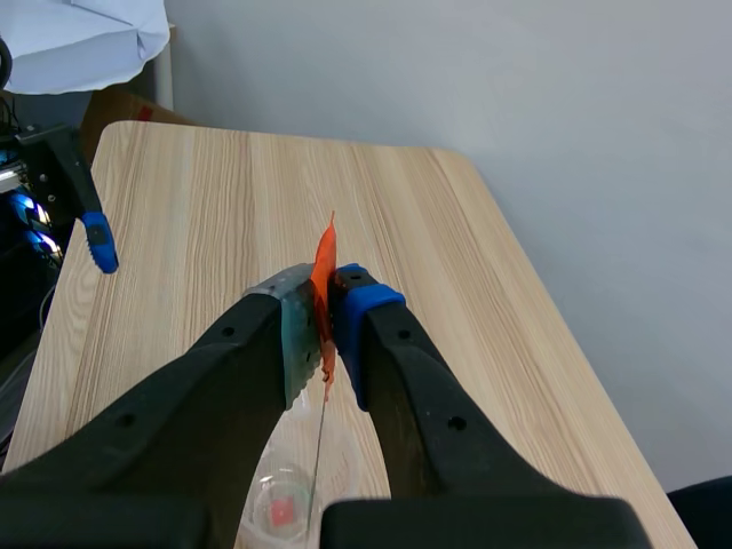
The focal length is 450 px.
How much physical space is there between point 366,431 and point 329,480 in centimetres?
5.9

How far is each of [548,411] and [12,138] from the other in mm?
520

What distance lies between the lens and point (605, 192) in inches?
29.89

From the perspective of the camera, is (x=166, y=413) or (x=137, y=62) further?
(x=137, y=62)

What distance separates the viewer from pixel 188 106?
1.006 m

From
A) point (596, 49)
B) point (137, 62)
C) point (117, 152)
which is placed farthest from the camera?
point (137, 62)

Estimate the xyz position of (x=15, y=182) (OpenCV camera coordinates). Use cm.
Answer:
(-20.6, -5.2, 25.5)

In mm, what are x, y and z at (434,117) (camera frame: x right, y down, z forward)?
(109, -277, 799)

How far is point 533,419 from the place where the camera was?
485mm

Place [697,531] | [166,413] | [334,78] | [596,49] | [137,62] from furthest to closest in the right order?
[334,78] > [137,62] > [596,49] > [697,531] > [166,413]

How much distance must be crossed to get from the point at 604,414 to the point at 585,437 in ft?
0.155

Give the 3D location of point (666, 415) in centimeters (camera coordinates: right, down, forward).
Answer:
(66.2, 32.4, 99.8)

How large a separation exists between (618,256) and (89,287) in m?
0.828

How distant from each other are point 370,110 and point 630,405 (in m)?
0.875

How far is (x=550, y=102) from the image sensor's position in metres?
0.711

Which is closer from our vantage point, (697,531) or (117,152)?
(697,531)

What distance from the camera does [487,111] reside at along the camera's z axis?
758 mm

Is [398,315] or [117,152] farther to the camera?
[117,152]

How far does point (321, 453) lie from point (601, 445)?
1.005ft

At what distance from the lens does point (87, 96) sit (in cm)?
96.1

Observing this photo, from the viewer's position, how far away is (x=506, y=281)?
2.039ft

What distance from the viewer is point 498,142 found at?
78.2 centimetres

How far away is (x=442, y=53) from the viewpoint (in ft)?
2.392
